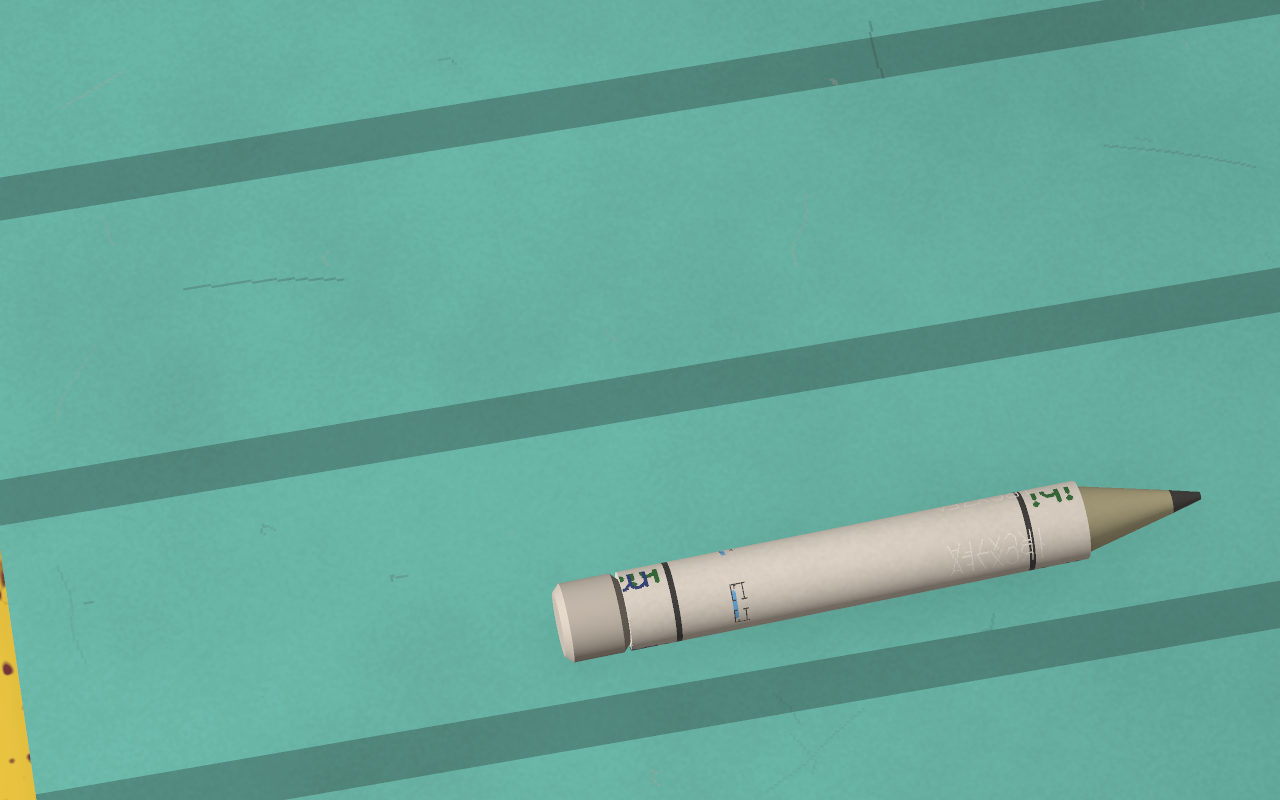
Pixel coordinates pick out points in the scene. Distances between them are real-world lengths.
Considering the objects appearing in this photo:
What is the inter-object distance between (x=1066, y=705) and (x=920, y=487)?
0.037 m

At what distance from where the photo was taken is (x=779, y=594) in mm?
655

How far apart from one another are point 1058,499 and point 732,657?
0.162 ft

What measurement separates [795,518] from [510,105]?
7.6cm

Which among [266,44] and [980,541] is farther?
[266,44]

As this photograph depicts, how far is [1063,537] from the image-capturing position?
2.163 feet

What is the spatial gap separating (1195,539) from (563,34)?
0.118 m

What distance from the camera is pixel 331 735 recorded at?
65.6 cm

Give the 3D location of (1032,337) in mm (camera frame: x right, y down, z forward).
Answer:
(55, -9, 682)

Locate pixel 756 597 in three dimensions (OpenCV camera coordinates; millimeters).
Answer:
(16, 27, 655)

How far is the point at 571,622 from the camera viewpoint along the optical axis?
652mm

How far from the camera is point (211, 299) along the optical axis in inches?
26.90

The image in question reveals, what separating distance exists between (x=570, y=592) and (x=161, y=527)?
0.059 meters

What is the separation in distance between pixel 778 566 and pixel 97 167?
0.384 feet

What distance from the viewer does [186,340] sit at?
0.681 meters

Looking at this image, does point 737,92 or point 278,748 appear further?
point 737,92

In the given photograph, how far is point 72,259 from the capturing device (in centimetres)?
68.6

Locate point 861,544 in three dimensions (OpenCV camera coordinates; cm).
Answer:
(3.0, 2.0, 65.7)

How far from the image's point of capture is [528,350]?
681mm

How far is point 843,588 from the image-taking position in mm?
657
